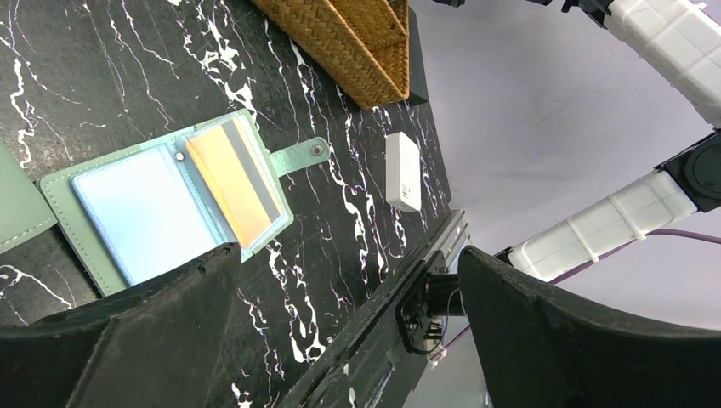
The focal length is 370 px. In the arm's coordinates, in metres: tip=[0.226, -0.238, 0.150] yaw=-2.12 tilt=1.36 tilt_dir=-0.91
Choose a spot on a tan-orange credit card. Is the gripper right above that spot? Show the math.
Tan-orange credit card: pixel (234, 183)
Spot straight below the gripper: (152, 270)
Gap right in the image ≈ 0.044 m
Gap up in the image ≈ 0.067 m
Image right, in the arm's axes = (cos(yaw), sin(yaw)) = (cos(-2.12), sin(-2.12)) = (-0.522, -0.853)
Image up, in the arm's axes = (-sin(yaw), cos(yaw)) = (0.853, -0.522)
Move = gap right × image right + gap up × image up = 0.044 × (-0.522, -0.853) + 0.067 × (0.853, -0.522) = (0.034, -0.073) m
Target = tip + move = (0.226, -0.238) + (0.034, -0.073) = (0.260, -0.311) m
Length of the move = √(0.034² + (-0.073)²) = 0.081 m
Lined up (within 0.02 m)? 0.081 ≥ 0.02, so no
